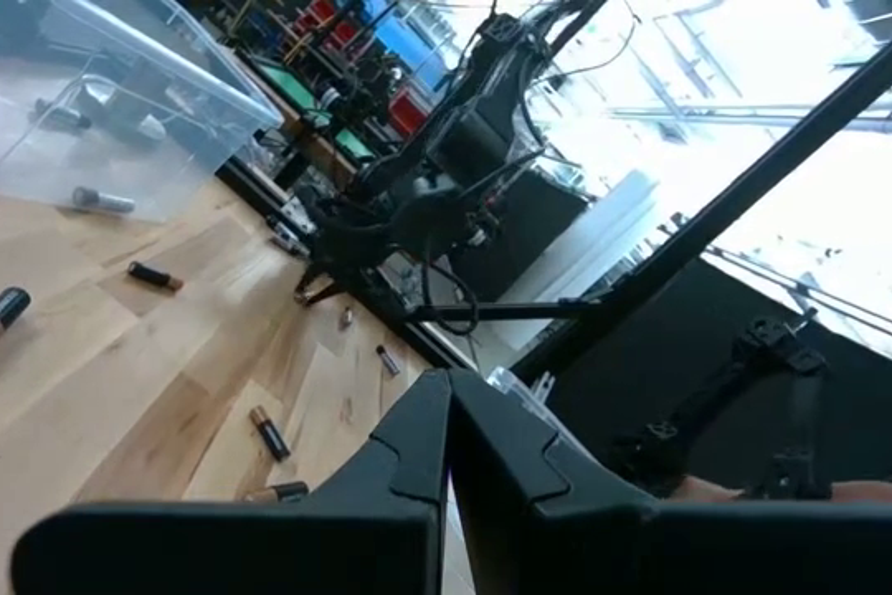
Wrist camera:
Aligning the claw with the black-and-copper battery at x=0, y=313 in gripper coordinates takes 0.22 metres left and 0.05 metres down.
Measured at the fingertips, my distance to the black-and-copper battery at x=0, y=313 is 0.28 metres.
